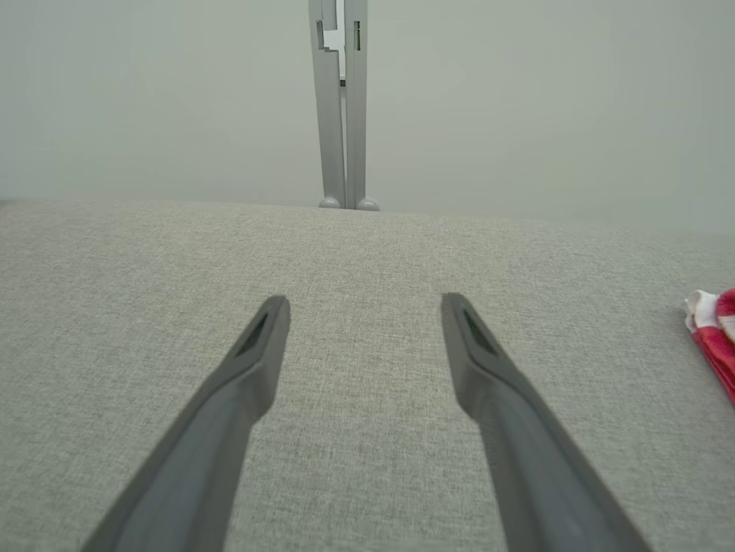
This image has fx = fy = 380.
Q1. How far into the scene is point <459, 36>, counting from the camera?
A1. 50.3 centimeters

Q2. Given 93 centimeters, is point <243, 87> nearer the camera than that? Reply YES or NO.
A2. YES

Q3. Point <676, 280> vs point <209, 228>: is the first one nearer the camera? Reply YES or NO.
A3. YES

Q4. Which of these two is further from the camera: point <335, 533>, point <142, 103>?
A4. point <142, 103>

